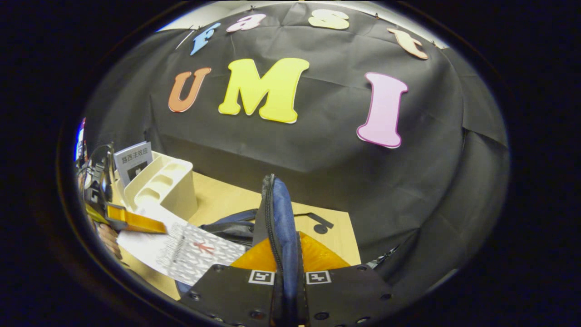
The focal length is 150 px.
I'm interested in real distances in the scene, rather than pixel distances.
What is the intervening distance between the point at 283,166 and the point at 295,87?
12.90 inches

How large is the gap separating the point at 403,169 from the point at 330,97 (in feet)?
1.25

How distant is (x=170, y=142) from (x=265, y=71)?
0.69 meters

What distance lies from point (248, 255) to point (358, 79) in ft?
1.86

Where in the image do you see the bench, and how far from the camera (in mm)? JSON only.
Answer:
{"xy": [218, 200], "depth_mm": 531}

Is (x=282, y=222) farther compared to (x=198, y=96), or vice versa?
(x=198, y=96)

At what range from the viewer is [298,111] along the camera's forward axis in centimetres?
45.6

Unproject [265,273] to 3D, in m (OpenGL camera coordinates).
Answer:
(-0.013, -0.060, -0.065)

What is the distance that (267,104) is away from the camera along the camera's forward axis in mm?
473

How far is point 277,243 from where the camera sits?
0.349 ft

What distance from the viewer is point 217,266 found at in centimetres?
6.5

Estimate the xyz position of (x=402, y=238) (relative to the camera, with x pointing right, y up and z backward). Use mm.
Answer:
(563, -341, -509)

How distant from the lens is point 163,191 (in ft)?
1.01

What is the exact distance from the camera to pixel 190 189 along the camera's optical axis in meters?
0.39

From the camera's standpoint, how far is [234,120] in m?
0.52

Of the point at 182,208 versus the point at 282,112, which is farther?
the point at 282,112

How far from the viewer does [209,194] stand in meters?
0.55

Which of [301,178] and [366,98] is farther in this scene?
[301,178]
